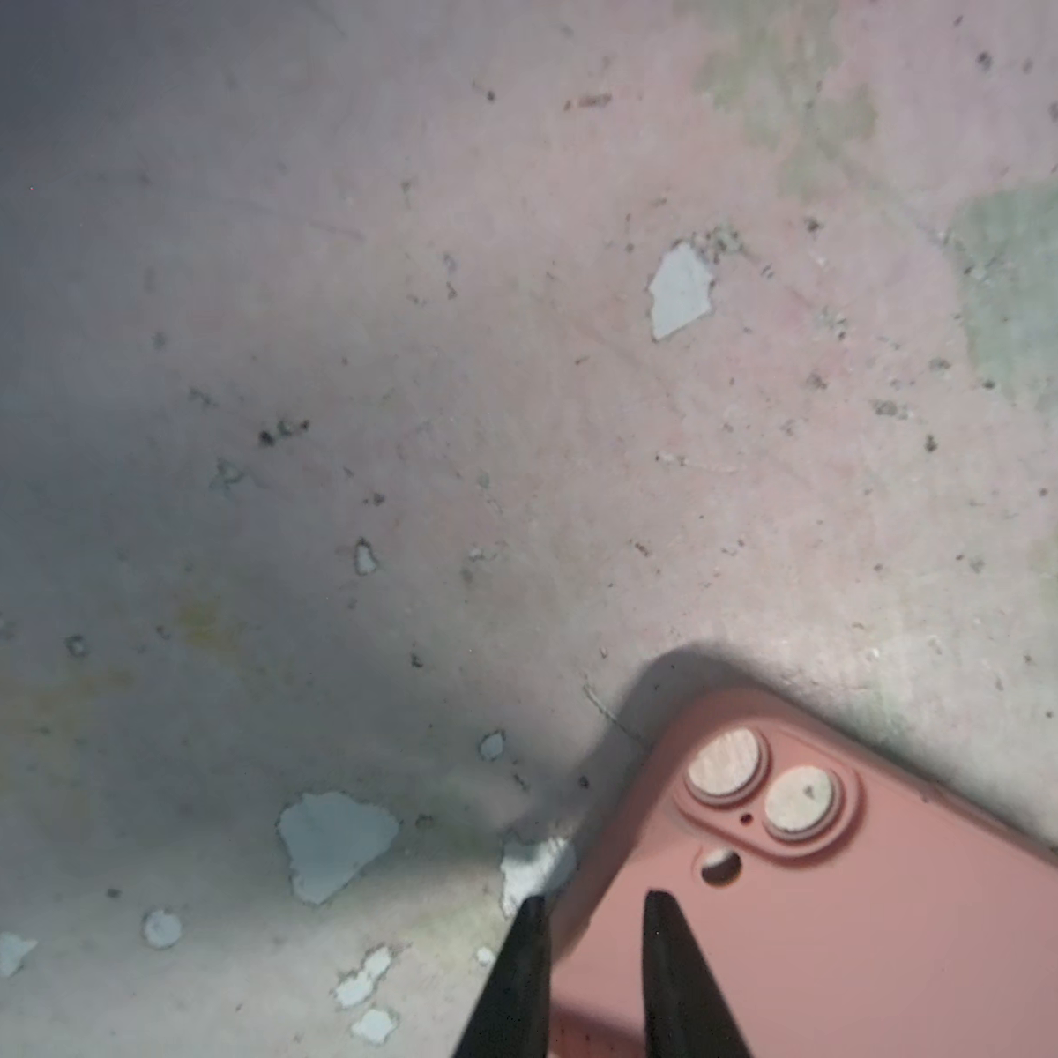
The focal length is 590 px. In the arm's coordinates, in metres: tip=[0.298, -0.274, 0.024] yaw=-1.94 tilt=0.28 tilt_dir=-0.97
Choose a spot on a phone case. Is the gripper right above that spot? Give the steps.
Phone case: at (890, 927)
Spot straight below the gripper: (575, 860)
Gap right in the image ~ 0.064 m
Gap up in the image ~ -0.021 m
Image right, in the arm's axes = (cos(yaw), sin(yaw)) = (cos(-1.94), sin(-1.94)) = (-0.361, -0.933)
Image up, in the arm's axes = (-sin(yaw), cos(yaw)) = (0.933, -0.361)
Move = gap right * image right + gap up * image up = 0.064 * (-0.361, -0.933) + (-0.021) * (0.933, -0.361) = (-0.043, -0.052) m
Goal = tip + move = (0.298, -0.274) + (-0.043, -0.052) = (0.255, -0.326) m
Length of the move = sqrt((-0.043)**2 + (-0.052)**2) = 0.067 m
Lined up (within 0.02 m)? 0.067 >= 0.02, so no
